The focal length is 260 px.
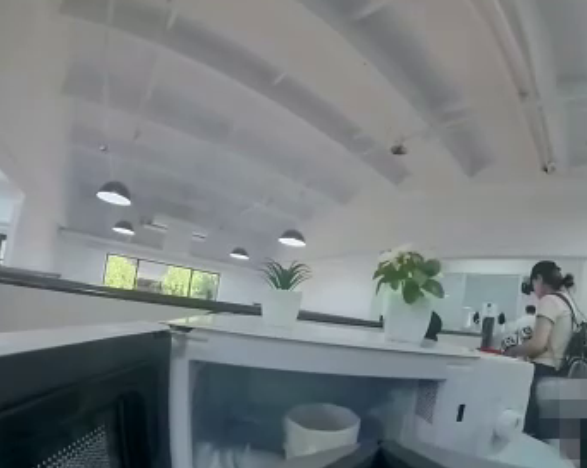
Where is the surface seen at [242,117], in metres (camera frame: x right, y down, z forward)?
(-0.746, -1.644, 3.828)

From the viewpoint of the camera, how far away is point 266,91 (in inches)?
132.78

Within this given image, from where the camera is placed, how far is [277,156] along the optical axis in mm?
4436

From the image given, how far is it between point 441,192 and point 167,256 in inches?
214.78

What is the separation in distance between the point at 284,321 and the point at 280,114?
12.456 ft

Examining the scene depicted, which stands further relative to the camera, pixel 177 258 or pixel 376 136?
pixel 177 258

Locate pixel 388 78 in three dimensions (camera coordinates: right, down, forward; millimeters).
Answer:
(905, -1743, 2638)

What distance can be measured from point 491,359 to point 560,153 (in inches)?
146.62

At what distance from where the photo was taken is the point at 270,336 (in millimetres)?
231

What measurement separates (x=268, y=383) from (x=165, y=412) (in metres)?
0.283

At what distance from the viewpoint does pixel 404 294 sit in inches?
12.12

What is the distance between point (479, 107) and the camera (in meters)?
2.431

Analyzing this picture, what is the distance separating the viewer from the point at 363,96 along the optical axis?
3.067 metres

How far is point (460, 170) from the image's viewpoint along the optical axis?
3.426 metres

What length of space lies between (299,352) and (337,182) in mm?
4645

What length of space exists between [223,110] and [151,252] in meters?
3.388

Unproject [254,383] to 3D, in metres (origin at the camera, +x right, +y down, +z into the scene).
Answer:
(-0.085, 0.268, 0.439)

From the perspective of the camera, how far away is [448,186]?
12.004 feet

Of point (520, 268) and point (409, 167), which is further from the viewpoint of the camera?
point (409, 167)

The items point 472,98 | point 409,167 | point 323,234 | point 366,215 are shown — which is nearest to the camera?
point 472,98

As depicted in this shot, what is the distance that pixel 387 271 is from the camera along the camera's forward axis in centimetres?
35.6

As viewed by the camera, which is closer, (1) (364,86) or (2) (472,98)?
(2) (472,98)

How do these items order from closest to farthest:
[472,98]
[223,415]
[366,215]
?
[223,415] → [472,98] → [366,215]
